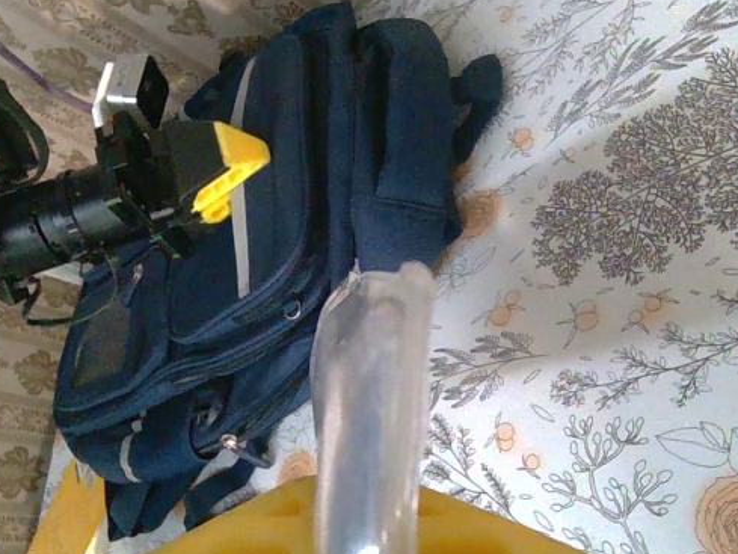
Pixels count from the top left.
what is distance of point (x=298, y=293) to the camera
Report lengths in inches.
13.7 inches

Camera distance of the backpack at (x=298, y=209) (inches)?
13.6 inches

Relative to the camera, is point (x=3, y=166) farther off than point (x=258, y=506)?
yes

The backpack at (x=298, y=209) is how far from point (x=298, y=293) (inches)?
2.0 inches

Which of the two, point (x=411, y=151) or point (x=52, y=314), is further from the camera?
point (x=52, y=314)

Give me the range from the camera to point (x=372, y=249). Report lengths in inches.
12.9 inches

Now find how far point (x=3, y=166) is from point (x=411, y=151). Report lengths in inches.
9.9 inches

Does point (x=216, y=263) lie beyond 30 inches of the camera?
no

